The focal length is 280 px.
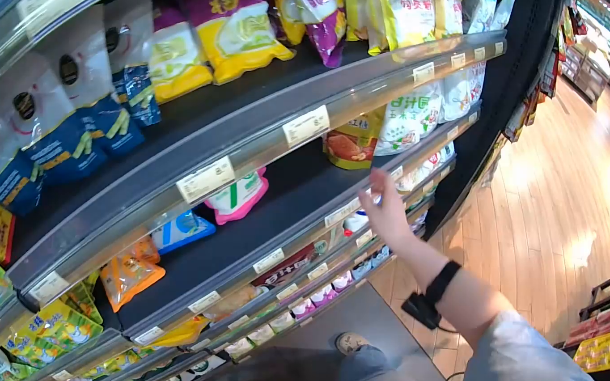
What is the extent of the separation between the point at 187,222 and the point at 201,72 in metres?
0.293

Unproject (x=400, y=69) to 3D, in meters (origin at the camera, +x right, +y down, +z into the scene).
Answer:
(0.155, -0.197, 0.395)

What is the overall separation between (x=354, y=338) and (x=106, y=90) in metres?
1.438

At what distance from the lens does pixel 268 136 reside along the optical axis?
0.324 meters

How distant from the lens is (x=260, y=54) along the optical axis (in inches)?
15.16

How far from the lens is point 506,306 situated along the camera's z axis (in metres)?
0.269

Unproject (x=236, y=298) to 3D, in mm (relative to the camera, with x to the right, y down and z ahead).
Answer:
(-181, 286, 676)

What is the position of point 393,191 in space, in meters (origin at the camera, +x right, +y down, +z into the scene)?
(0.146, 0.000, 0.438)

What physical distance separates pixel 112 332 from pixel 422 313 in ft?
1.958

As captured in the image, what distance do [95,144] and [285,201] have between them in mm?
407

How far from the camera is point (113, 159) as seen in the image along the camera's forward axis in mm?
305

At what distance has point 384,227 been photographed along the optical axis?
41.5 cm

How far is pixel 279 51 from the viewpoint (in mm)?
396

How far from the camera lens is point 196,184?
295 mm

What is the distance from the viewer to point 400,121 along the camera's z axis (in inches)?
22.29

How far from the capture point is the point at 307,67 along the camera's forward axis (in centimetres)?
44.8
